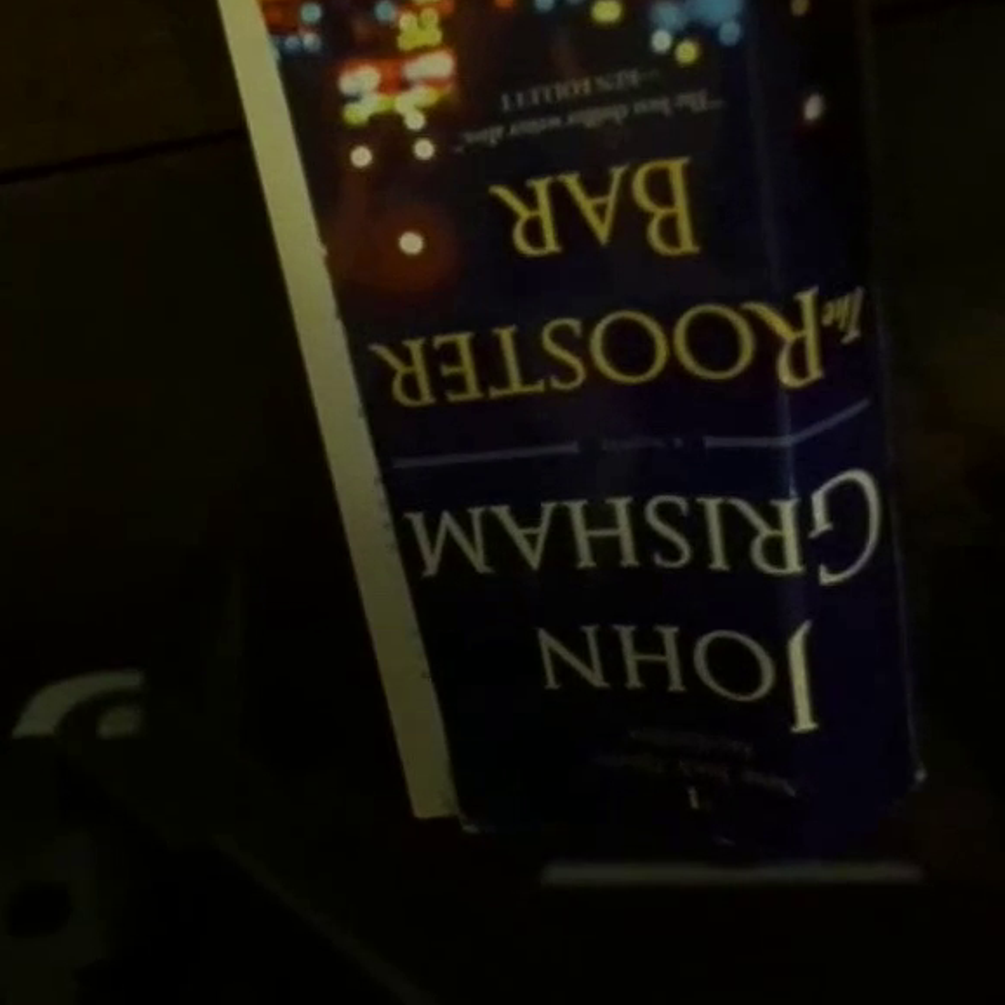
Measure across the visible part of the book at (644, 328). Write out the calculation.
Real span ≈ 10.3 cm
Opposite edges: (304, 353), (876, 312)
Apparent span = √((876 - 304)² + (353 - 312)²) = 573 px
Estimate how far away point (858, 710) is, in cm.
24.6
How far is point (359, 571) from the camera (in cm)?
26.5
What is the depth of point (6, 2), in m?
0.259
